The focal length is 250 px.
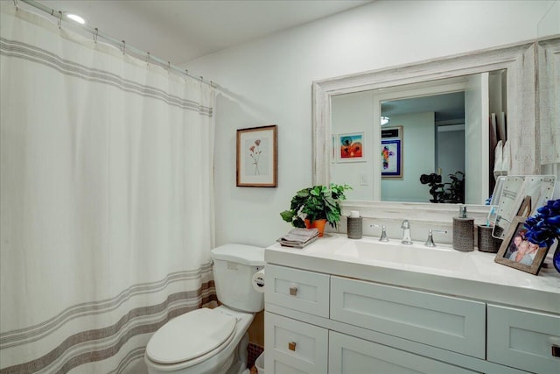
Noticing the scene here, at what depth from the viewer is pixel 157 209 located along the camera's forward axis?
1619mm

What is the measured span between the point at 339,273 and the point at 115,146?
4.45 feet

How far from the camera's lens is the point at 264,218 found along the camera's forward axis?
1.85 m

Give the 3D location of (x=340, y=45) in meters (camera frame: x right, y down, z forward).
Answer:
(0.38, -0.87, 1.55)

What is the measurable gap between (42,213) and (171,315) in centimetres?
101

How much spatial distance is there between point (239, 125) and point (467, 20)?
4.85ft

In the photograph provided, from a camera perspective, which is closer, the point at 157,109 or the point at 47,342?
the point at 47,342

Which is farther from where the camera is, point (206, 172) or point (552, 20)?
point (206, 172)

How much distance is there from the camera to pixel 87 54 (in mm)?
1275

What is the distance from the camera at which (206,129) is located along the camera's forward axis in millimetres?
1969

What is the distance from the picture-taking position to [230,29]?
1740 millimetres

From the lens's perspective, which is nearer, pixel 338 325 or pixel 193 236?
pixel 338 325

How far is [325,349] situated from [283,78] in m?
1.61

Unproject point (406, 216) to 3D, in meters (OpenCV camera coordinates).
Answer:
(0.70, 0.16, 1.39)

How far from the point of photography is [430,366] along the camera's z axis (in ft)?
2.95

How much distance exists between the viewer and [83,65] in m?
1.26

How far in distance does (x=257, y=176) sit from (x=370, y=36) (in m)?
1.13

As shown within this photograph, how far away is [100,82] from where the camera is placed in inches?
52.3

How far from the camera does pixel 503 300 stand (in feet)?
2.63

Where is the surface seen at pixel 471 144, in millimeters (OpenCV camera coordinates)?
(967, -212, 1268)

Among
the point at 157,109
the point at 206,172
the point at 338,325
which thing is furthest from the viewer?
the point at 206,172

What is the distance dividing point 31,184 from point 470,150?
2.06m

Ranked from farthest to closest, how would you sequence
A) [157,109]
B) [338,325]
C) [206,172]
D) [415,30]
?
1. [206,172]
2. [157,109]
3. [415,30]
4. [338,325]
